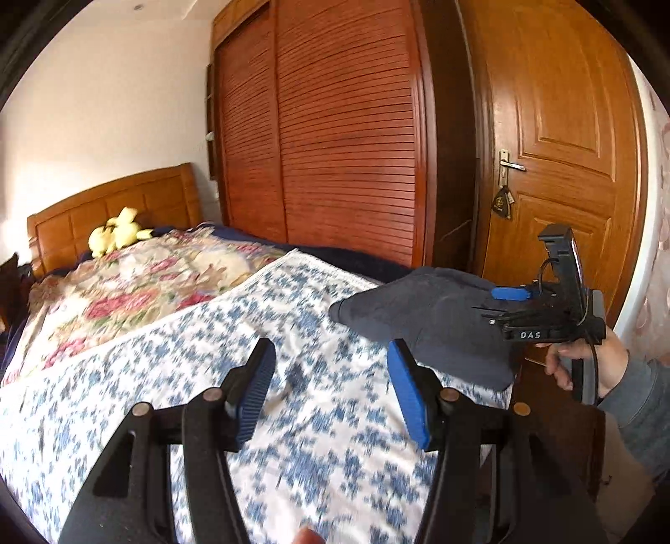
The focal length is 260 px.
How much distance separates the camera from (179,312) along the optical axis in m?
0.669

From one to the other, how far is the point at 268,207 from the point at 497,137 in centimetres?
114.9

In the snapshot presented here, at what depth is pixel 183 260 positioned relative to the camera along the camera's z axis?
109.6cm

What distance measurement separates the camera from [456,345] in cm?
38.5

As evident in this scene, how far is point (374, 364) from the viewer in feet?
1.451

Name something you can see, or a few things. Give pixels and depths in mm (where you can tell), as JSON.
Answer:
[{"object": "wooden door", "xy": [565, 125]}, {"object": "slatted wardrobe", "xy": [335, 125], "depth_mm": 791}, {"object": "sheet", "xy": [209, 376], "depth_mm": 456}, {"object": "yellow plush toy", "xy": [117, 234], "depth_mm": 1171}, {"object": "rose-patterned quilt", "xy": [125, 284], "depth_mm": 910}, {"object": "wooden headboard", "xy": [117, 205], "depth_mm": 1244}]

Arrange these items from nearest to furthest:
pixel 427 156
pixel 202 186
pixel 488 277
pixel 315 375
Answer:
1. pixel 315 375
2. pixel 427 156
3. pixel 488 277
4. pixel 202 186

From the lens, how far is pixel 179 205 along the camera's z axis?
1605 mm

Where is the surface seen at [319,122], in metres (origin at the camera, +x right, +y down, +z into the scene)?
(-0.050, -0.580, 0.831)

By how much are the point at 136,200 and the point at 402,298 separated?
182.7cm

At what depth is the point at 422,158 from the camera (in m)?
0.627

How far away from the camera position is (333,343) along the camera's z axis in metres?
0.521

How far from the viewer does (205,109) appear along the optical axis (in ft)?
5.114

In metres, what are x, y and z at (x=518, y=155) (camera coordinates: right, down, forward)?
(0.802, -0.532, 0.802)

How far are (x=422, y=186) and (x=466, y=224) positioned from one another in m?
0.436

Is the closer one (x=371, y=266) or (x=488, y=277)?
(x=371, y=266)

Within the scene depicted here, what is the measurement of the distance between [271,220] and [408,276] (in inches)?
34.62
